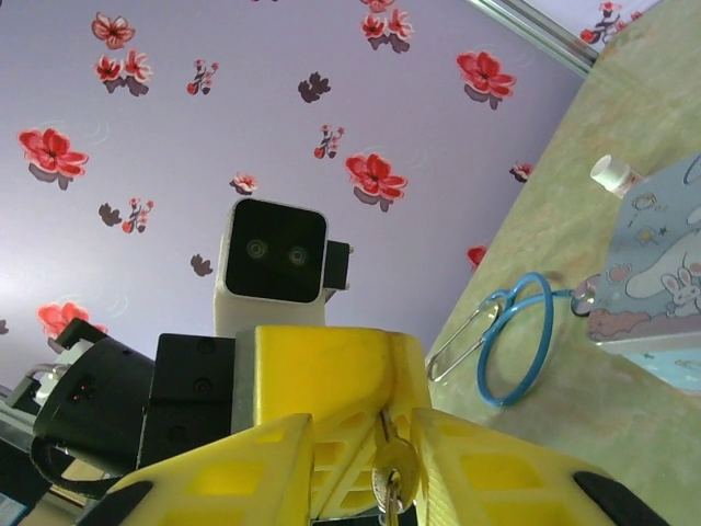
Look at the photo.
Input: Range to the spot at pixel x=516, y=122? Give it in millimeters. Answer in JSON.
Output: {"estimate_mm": 784}
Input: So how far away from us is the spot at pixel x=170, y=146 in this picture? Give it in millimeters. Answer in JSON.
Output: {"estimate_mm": 747}
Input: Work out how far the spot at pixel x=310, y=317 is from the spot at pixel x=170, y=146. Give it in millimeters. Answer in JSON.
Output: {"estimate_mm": 678}
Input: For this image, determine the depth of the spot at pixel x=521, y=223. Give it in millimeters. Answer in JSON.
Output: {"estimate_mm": 638}
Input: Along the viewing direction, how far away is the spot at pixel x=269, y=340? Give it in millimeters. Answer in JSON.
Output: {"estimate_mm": 105}
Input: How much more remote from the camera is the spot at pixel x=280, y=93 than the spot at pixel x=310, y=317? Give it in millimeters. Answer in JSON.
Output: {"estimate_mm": 570}
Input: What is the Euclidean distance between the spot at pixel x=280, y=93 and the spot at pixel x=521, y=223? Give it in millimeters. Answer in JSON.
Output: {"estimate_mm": 467}
